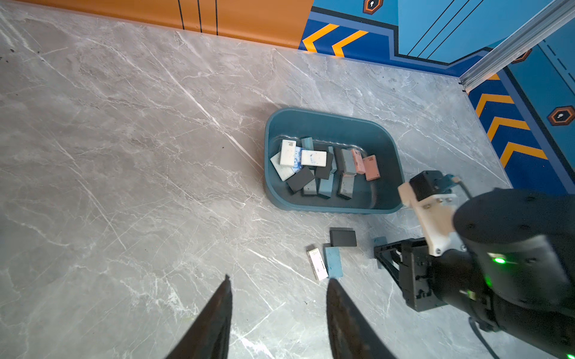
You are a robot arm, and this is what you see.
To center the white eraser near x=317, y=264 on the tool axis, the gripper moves 5.7 centimetres right and 16.9 centimetres down.
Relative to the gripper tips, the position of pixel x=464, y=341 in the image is lower.
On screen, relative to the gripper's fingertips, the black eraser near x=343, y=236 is higher.
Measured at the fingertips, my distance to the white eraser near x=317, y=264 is 24.0 centimetres.
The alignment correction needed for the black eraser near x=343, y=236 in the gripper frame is 10.6 centimetres right and 15.3 centimetres down.
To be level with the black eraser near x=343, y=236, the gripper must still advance 20.1 centimetres.
